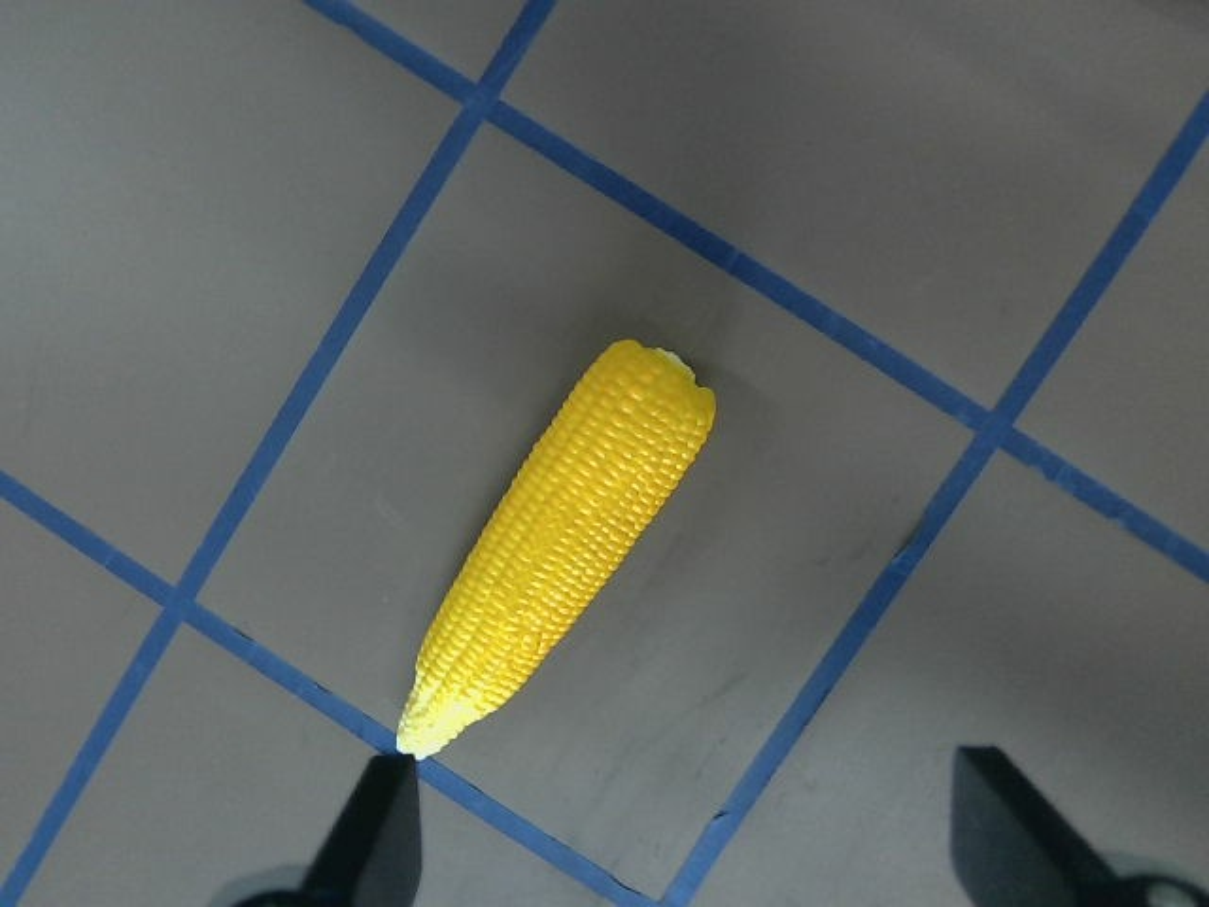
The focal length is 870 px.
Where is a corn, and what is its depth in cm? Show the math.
Location: (628, 433)
Opposite edges: (490, 520), (596, 593)
Size in pixels = √((596 - 490)² + (593 - 520)²) = 129 px
True size ≈ 4.7 cm
Depth = focal length × true size / size in pixels = 870 × 4.7 / 129 = 31.7 cm
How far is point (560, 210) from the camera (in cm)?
34.4
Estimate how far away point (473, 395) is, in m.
0.350
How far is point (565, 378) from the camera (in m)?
0.348
